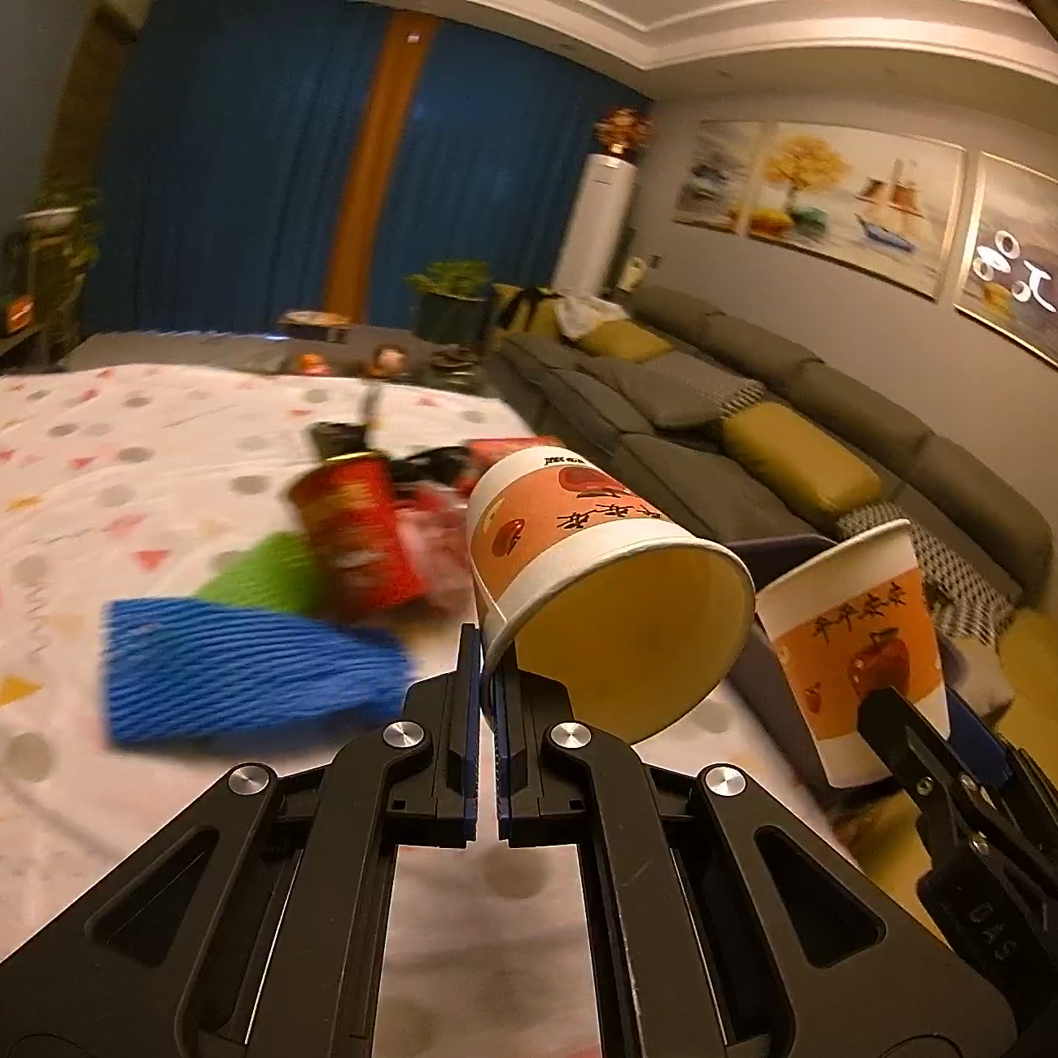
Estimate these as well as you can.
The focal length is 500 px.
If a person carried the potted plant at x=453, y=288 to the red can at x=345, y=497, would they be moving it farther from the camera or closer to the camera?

Closer

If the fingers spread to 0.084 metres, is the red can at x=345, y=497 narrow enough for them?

Yes

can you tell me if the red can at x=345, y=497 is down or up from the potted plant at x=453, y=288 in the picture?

Down

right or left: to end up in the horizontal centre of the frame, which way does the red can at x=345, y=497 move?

Right

